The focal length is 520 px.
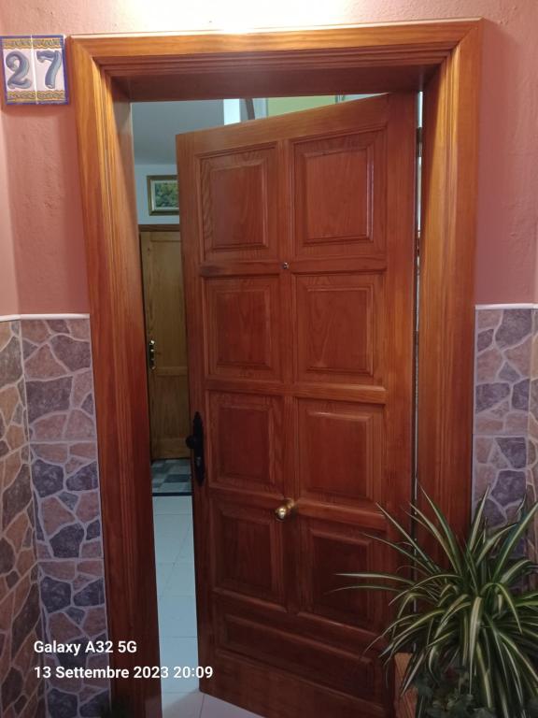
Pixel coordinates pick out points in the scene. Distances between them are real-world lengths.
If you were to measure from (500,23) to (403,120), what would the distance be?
1.00 ft

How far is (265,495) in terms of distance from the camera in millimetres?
1755

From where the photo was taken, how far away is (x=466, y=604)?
41.6 inches

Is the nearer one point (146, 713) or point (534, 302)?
point (534, 302)

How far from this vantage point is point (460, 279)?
126 centimetres

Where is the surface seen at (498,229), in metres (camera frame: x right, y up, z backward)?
(0.56, 0.32, -1.26)

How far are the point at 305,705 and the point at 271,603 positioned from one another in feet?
1.15

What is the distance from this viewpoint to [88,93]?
1.25 metres

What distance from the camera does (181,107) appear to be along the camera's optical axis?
10.7ft

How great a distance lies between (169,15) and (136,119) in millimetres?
2395

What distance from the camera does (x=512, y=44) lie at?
1204 millimetres

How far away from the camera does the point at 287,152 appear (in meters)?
1.61

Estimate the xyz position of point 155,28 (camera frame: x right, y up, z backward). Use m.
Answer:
(-0.27, 0.80, -1.25)

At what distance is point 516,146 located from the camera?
1234mm

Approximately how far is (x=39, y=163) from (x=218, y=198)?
591 millimetres

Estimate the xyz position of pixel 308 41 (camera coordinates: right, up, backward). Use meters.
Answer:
(0.09, 0.75, -1.21)

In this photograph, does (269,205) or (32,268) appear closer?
(32,268)

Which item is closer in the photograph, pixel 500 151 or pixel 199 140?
pixel 500 151

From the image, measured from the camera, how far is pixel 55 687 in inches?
56.6

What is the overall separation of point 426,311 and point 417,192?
35 cm

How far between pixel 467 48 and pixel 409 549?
4.34 feet
